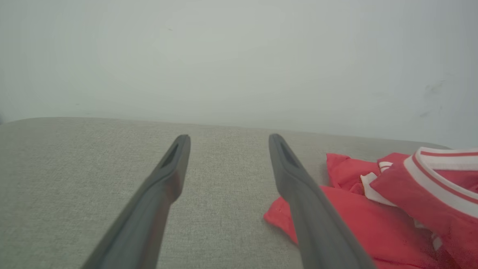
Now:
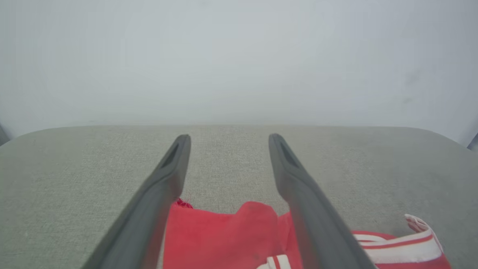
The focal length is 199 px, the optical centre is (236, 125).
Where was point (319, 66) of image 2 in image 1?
[334, 71]
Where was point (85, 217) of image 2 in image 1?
[58, 224]
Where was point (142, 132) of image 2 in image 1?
[139, 127]
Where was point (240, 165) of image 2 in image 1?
[247, 172]
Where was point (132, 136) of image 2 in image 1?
[126, 131]
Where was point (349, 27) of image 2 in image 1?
[369, 31]
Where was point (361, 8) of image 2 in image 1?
[383, 12]
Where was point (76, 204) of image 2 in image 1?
[50, 207]
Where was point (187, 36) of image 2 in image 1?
[196, 28]
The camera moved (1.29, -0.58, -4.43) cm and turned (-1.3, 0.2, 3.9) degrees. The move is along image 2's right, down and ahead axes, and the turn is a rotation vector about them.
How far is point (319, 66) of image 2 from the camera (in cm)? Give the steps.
Match in image 1: (334, 71)
Lens distortion: small
Without the rotation = (334, 71) rotated by (1.3, -0.2, -3.9) degrees = (330, 60)
Disparity in x = 330 − 319 = 11 px
Pixels from centre = 330 − 236 = 94 px
Depth = (focal length × move right − pixels from centre × move ahead) / disparity = (199 × 1.29 − 94 × (-4.43)) / 11 = (256.71 − (-416.42)) / 11 = 673.13 / 11 = 61.2 cm
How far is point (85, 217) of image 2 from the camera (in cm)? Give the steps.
Match in image 1: (58, 224)
Lens distortion: too large to triangulate
Estimated depth ≈ 23.7 cm
